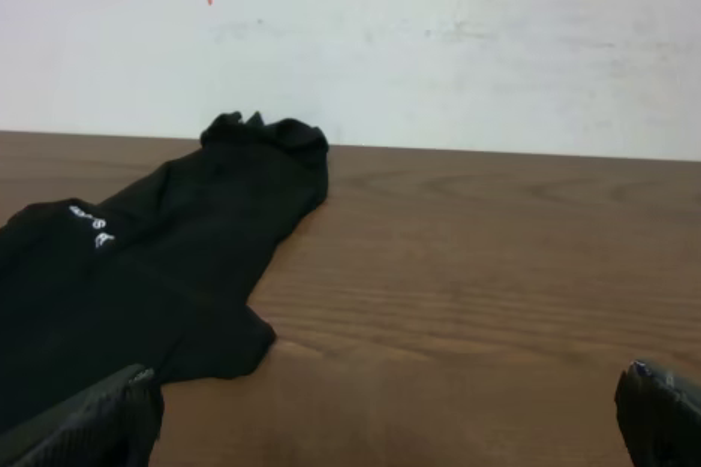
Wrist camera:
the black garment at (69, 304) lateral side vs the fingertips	left
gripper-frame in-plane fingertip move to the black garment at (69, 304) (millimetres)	221 left / 127 down
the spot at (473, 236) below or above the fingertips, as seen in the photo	above
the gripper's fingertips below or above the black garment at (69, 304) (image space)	below
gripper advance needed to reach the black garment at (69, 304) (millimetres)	199
